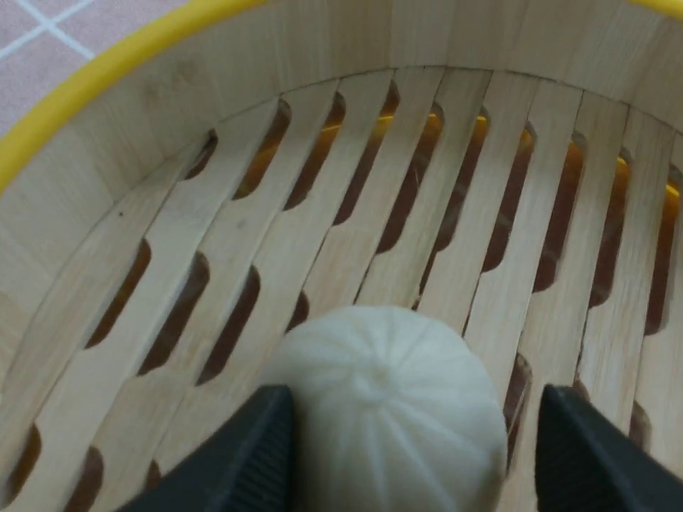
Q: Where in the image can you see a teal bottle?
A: I can't tell, because I don't see any teal bottle.
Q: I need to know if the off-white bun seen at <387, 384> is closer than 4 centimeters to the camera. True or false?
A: false
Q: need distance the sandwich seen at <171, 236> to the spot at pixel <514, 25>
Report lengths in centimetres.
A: I can't see the sandwich here.
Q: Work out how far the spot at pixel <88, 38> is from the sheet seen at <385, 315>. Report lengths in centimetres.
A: I can't tell, because I don't see any sheet.
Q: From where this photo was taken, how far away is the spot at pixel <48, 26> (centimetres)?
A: approximately 23.9 centimeters
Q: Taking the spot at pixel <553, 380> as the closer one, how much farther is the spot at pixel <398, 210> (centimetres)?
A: approximately 2.6 centimeters
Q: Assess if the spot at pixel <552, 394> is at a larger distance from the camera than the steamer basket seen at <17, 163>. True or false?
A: false
